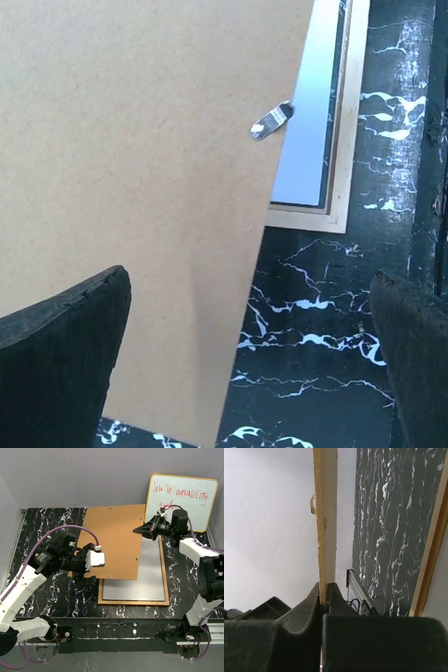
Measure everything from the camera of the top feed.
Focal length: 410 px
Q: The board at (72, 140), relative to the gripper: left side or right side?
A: Left
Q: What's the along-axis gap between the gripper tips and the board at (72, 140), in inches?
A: 3 in
